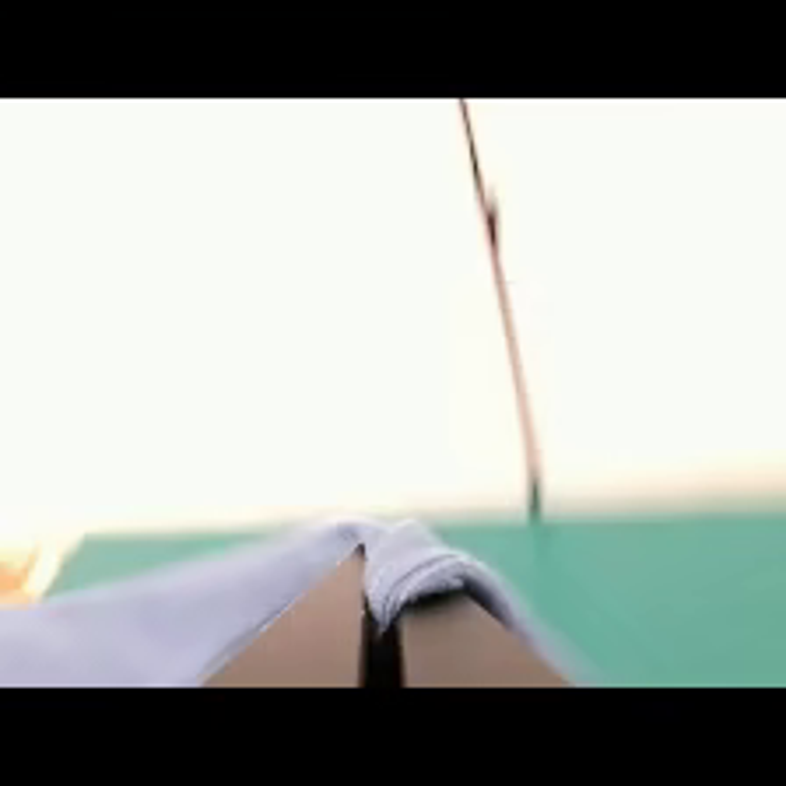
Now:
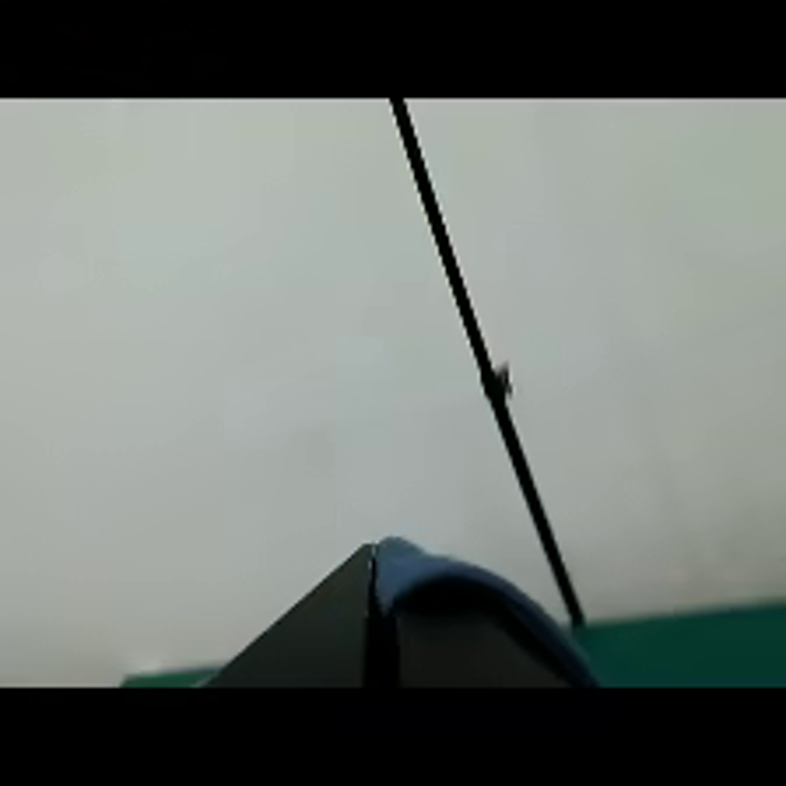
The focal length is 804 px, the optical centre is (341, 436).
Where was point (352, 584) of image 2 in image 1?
on the gripper
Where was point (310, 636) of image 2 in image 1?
on the gripper
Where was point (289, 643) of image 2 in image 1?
on the gripper
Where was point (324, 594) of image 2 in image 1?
on the gripper
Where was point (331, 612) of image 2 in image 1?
on the gripper
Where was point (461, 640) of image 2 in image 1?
on the gripper
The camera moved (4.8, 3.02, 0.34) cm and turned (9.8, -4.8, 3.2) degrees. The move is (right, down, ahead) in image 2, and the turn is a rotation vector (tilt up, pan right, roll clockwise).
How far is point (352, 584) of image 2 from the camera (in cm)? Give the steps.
In image 1: it moves with the camera, so can't triangulate
Depth ~ 14.1 cm
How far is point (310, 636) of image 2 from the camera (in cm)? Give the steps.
In image 1: it moves with the camera, so can't triangulate
Depth ~ 11.9 cm
